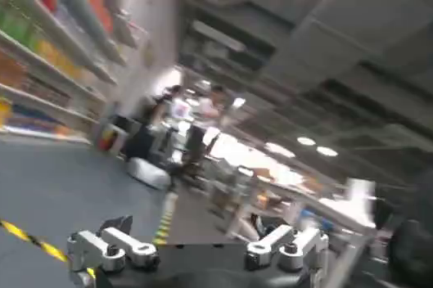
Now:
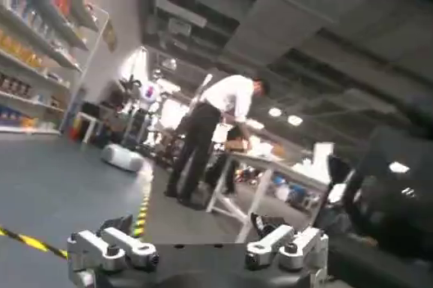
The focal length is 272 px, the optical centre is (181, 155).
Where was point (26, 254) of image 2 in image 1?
[43, 262]
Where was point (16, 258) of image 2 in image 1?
[34, 264]
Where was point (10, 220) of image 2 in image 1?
[33, 225]
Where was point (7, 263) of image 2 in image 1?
[25, 268]
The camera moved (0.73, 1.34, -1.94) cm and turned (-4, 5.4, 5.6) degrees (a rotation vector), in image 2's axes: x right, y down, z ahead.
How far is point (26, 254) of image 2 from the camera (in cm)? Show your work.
Same point in image 1: (43, 262)
Lens distortion: small
With the camera's turn undone = (43, 262) rotated by (4, -5.4, -5.6) degrees = (24, 260)
Parallax in y = 260 − 254 = 6 px, too small to triangulate
Estimated depth ≈ 103.8 cm
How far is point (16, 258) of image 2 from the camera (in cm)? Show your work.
Same point in image 1: (34, 264)
Lens distortion: small
With the camera's turn undone = (34, 264) rotated by (4, -5.4, -5.6) degrees = (15, 263)
Parallax in y = 263 − 258 = 5 px, too small to triangulate
Estimated depth ≈ 99.2 cm
